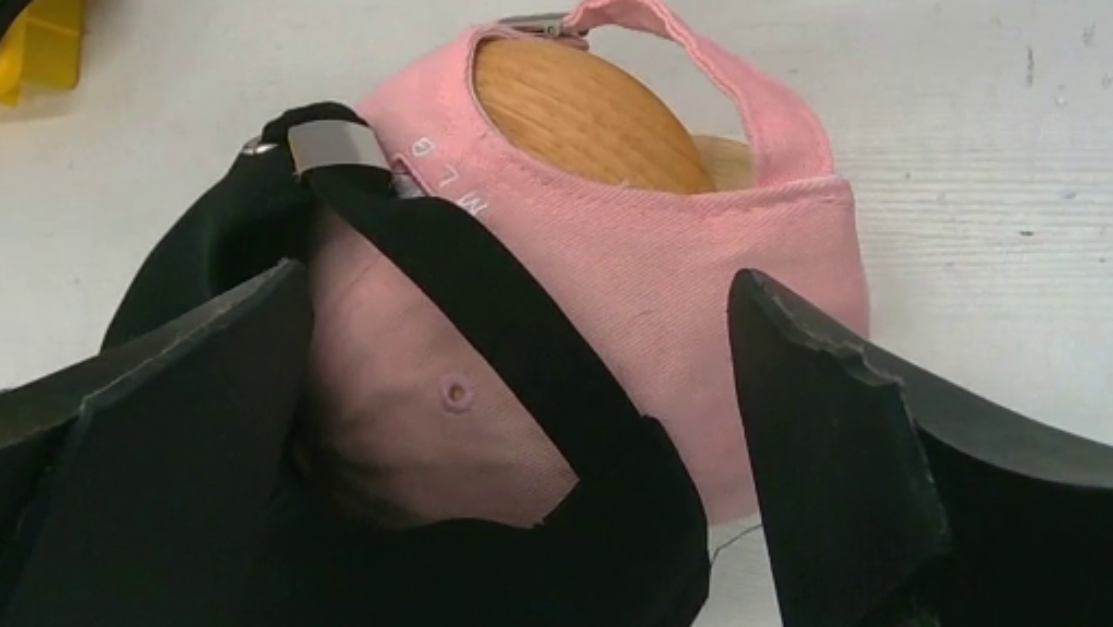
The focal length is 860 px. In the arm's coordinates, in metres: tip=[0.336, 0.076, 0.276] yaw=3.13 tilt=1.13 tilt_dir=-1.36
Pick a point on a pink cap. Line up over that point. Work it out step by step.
Pink cap: at (684, 247)
Where the gripper would land: (599, 303)
Error right in the picture: about 0.016 m
Error up in the picture: about 0.012 m
Picture right, in the arm's axes = (cos(yaw), sin(yaw)) = (cos(3.13), sin(3.13)) = (-1.000, 0.012)
Picture up, in the arm's axes = (-sin(yaw), cos(yaw)) = (-0.012, -1.000)
Move = error right * picture right + error up * picture up = 0.016 * (-1.000, 0.012) + 0.012 * (-0.012, -1.000) = (-0.016, -0.012) m
Goal = tip + move = (0.336, 0.076) + (-0.016, -0.012) = (0.320, 0.064) m
Length of the move = sqrt((-0.016)^2 + (-0.012)^2) = 0.02000 m
Already lined up (within 0.02 m)? 0.02000 >= 0.02, so no
